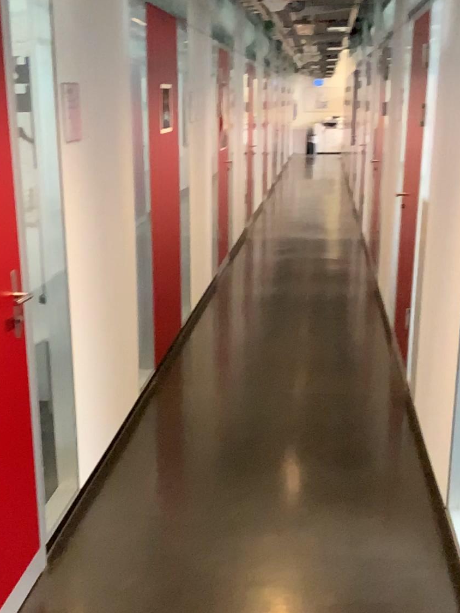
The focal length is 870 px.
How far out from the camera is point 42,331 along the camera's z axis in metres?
3.13

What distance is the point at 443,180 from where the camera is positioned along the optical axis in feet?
11.6

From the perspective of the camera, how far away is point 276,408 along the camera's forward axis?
4.85 metres

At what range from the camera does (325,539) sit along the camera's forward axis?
3360 millimetres

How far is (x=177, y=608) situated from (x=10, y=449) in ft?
2.55

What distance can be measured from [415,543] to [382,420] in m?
1.36

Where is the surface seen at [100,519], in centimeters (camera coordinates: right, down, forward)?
(-53, 87, 352)

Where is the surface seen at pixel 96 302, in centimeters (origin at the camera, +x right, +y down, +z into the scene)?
(-61, -2, 395)

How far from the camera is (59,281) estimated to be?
126 inches

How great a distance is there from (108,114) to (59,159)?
25.2 inches

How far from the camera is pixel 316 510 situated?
142 inches

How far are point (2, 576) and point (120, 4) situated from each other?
257cm

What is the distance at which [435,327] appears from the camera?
3599mm

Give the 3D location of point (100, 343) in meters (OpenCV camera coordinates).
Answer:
(-0.60, 0.17, 3.99)

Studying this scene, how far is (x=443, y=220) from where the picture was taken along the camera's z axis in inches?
138

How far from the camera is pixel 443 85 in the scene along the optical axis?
3.46 meters
